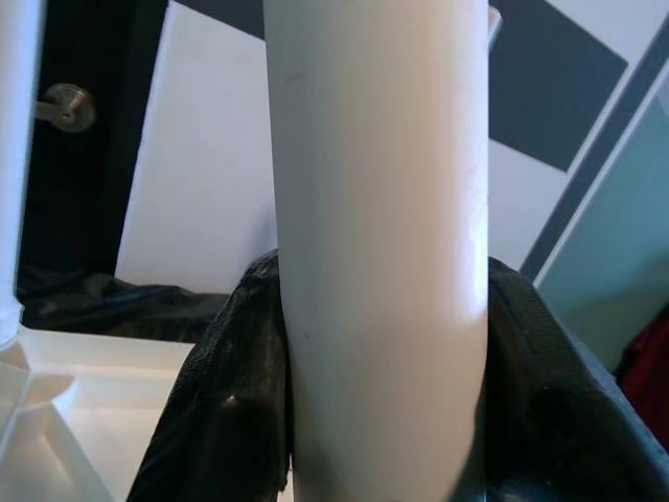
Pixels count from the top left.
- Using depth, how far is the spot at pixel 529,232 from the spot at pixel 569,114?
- roughly 259 mm
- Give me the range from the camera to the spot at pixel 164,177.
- roughly 557 mm
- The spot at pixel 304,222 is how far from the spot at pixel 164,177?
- roughly 553 mm
